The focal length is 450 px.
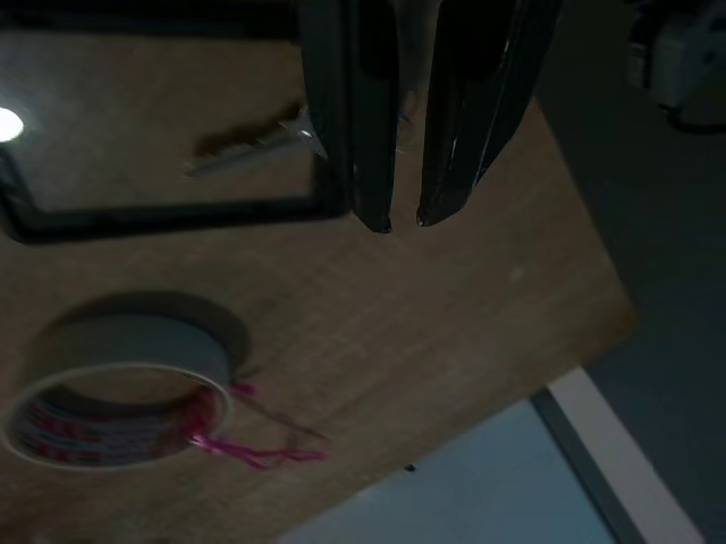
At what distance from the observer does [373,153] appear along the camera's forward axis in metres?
0.07

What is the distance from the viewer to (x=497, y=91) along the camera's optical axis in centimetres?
6.7

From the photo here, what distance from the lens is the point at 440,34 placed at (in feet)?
0.22

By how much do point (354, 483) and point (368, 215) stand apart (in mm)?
363

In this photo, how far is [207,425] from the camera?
0.22 m

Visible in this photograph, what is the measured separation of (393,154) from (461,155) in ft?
0.04

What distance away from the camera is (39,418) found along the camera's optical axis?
190 mm

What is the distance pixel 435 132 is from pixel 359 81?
21 millimetres

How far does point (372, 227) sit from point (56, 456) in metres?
0.19

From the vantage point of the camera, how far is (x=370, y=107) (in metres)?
0.07

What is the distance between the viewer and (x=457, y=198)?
8.9 centimetres

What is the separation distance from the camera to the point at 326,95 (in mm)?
67

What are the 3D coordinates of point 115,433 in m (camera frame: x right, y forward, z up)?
(-0.122, 0.216, -0.076)

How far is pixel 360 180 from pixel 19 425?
186mm

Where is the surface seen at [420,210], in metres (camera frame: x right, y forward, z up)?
(0.012, 0.098, 0.015)

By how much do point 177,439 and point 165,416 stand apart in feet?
0.05

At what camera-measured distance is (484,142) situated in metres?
0.07

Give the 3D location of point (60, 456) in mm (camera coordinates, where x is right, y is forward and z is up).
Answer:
(-134, 195, -79)
